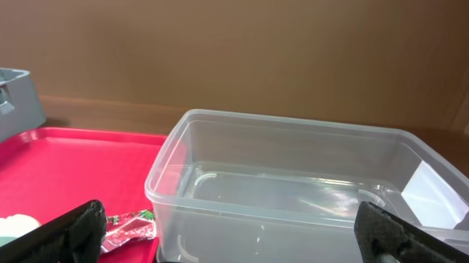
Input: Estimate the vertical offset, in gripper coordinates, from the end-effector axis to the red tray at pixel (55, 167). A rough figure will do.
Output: 0.16 m down
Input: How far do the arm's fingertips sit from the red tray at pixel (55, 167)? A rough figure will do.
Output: 0.40 m
